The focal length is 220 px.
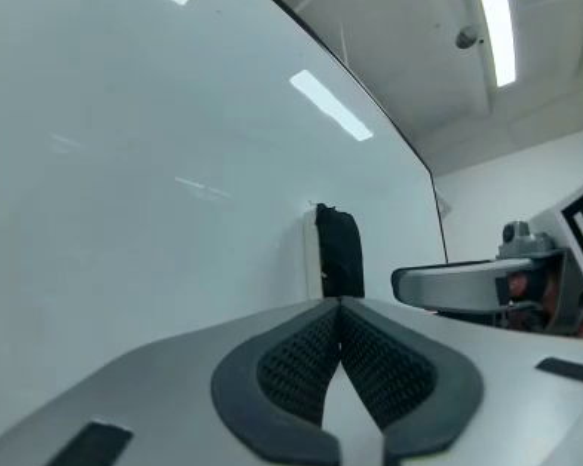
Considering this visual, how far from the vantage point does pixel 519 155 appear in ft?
5.597

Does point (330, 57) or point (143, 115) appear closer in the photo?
point (143, 115)

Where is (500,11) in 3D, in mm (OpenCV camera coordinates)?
(1308, -1443, 604)

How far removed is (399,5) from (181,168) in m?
2.216

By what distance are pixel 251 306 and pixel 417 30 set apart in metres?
2.424

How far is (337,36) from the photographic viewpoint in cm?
148.8

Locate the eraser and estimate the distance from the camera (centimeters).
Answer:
[337, 251], 20.7 centimeters

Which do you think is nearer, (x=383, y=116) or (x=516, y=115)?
(x=383, y=116)

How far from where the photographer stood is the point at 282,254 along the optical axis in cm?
20.9

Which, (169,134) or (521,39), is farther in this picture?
(521,39)

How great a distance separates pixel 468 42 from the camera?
0.976 m

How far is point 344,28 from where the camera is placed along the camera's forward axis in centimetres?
140.9

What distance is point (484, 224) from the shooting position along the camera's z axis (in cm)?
202.9

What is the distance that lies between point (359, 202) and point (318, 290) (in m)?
0.171

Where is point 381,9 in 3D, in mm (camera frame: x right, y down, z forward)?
(654, -1826, 1181)

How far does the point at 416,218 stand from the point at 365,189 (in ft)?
0.933

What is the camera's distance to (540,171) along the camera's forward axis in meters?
1.510

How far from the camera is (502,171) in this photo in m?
1.889
